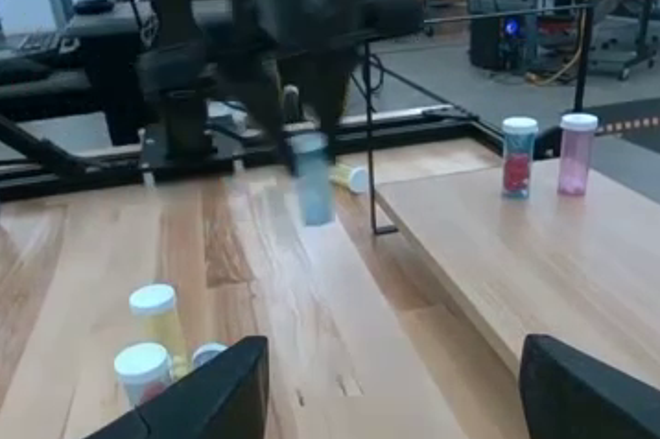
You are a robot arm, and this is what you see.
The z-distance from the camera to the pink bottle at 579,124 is 45.8 cm.
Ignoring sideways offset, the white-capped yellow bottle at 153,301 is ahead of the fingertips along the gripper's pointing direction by 22.2 cm.
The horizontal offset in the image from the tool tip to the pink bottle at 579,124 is 17.2 cm right.
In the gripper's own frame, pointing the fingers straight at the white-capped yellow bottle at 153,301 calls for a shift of 12.2 cm left and 9.0 cm down.
